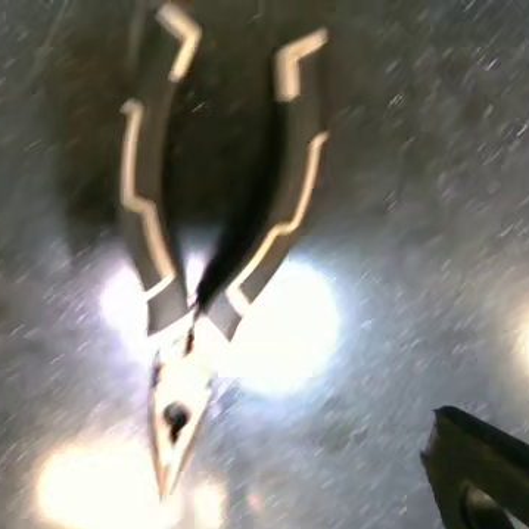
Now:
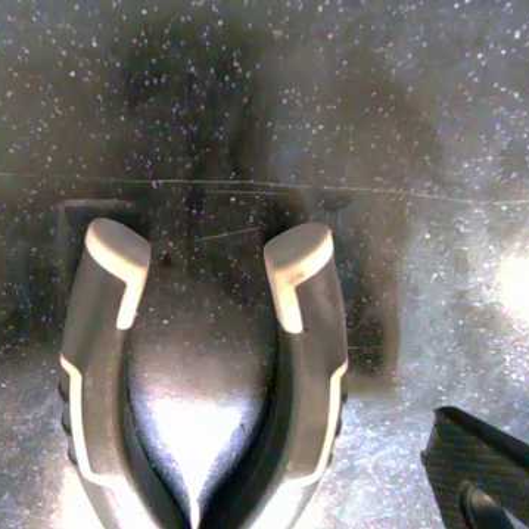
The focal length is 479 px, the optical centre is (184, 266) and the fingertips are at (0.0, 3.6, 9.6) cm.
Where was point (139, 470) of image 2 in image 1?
[166, 210]
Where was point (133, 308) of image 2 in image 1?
[184, 65]
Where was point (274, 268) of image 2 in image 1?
[284, 48]
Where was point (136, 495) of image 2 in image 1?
[162, 226]
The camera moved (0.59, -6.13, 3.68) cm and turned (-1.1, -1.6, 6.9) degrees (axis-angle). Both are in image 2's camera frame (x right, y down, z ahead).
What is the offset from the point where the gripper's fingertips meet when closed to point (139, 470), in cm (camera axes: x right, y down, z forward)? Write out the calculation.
Match in image 1: (166, 210)
Lens distortion: small
Without the rotation = (166, 210) rotated by (1.1, 1.6, -6.9) degrees = (172, 202)
Shift in y = 202 - 470 = -268 px
Pixels from centre = 202 - 266 = -64 px
Depth = (focal length · move down - pixels from centre · move ahead) / shift = (479 · (-6.13) - (-64) · 3.68) / (-268) = (-2936.27 - (-235.52)) / (-268) = -2700.75 / (-268) = 10.1 cm
Right of the camera = (x - centre x) · depth / focal length = (139 - 184) · 10.1 / 479 = -0.9 cm
Down from the camera = (y - centre y) · depth / focal length = (470 - 266) · 10.1 / 479 = 4.3 cm
Offset = (right, down, depth) - fingertips = (-0.9, 4.3, 10.1) - (0.0, 3.6, 9.6) = (-0.9, 0.7, 0.5) cm
Between the fingers? yes
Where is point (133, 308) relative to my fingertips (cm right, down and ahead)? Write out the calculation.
Match in image 1: (184, 65)
Lens distortion: small
Without the rotation = (184, 65) rotated by (1.1, 1.6, -6.9) degrees = (173, 55)
Shift in y = 55 - 308 = -253 px
Pixels from centre = 55 - 266 = -211 px
Depth = (focal length · move down - pixels from centre · move ahead) / shift = (479 · (-6.13) - (-211) · 3.68) / (-253) = (-2936.27 - (-776.48)) / (-253) = -2159.79 / (-253) = 8.5 cm
Right of the camera = (x - centre x) · depth / focal length = (133 - 184) · 8.5 / 479 = -0.9 cm
Down from the camera = (y - centre y) · depth / focal length = (308 - 266) · 8.5 / 479 = 0.7 cm
Offset = (right, down, depth) - fingertips = (-0.9, 0.7, 8.5) - (0.0, 3.6, 9.6) = (-0.9, -2.9, -1.1) cm
Between the fingers? no
